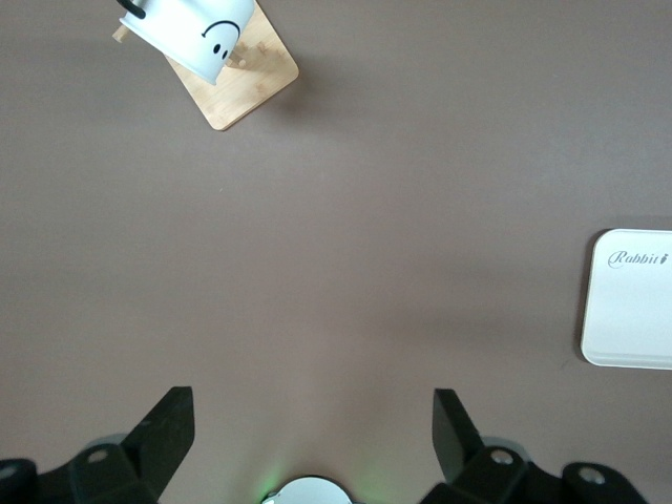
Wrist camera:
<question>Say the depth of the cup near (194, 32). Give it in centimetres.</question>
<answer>About 35.0 centimetres</answer>
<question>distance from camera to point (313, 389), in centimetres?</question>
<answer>About 69.8 centimetres</answer>
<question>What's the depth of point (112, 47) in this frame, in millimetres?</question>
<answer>About 631 millimetres</answer>
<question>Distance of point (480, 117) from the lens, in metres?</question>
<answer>About 0.613 metres</answer>
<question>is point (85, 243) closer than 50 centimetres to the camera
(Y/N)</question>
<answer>N</answer>
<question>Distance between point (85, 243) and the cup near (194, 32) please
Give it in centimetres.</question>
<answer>About 48.3 centimetres</answer>
